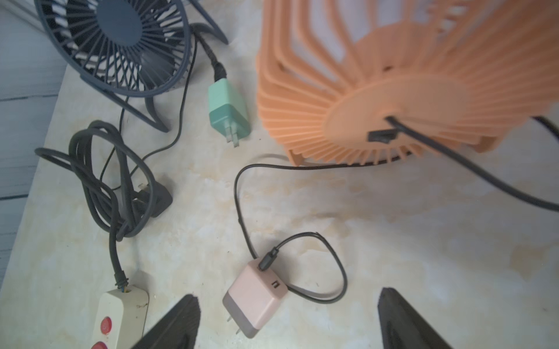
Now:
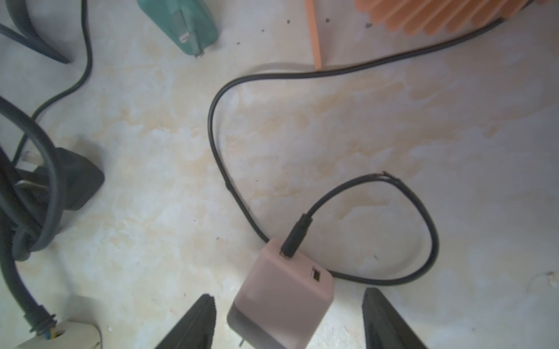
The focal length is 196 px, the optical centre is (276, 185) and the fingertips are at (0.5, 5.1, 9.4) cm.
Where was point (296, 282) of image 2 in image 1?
[261, 286]
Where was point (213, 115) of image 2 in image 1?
[238, 178]
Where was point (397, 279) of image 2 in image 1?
[325, 300]
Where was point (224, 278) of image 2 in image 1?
[227, 278]
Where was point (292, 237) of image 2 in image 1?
[265, 259]
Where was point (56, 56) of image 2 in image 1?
[160, 127]
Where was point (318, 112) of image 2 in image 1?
[296, 187]
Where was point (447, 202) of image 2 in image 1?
[361, 258]
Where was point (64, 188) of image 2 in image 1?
[154, 203]
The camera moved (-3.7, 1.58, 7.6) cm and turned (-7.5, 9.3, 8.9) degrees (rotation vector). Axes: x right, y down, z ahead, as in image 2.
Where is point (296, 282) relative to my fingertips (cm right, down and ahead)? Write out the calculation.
Same point in image 1: (261, 286)
Lens distortion: small
Corrected for the turn = (261, 286) rotated by (7.5, -9.3, -8.9) degrees = (244, 260)
Disparity in x = 244 - 296 = -52 px
Pixels from centre = 244 - 276 = -32 px
Depth = (focal length * move right - pixels from centre * move ahead) / disparity = (196 * (-3.7) - (-32) * 7.6) / (-52) = (-725.2 - (-243.2)) / (-52) = -482 / (-52) = 9.3 cm
Right of the camera ≈ 0.9 cm
Down from the camera ≈ 4.3 cm
From the fingertips = (right, down, depth) - fingertips = (0.9, 4.3, 9.3) - (0.5, 5.1, 9.4) = (0.4, -0.8, -0.1) cm
Between the fingers? yes
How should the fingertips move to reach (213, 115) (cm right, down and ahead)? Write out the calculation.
Same point in image 1: (238, 178)
Lens distortion: small, but non-square pixels can throw off triangulation
Estimated depth ≈ 12.8 cm
Right of the camera ≈ -4.2 cm
Down from the camera ≈ -4.3 cm
From the fingertips = (right, down, depth) - fingertips = (-4.2, -4.3, 12.8) - (0.5, 5.1, 9.4) = (-4.7, -9.4, 3.4) cm
Between the fingers? no
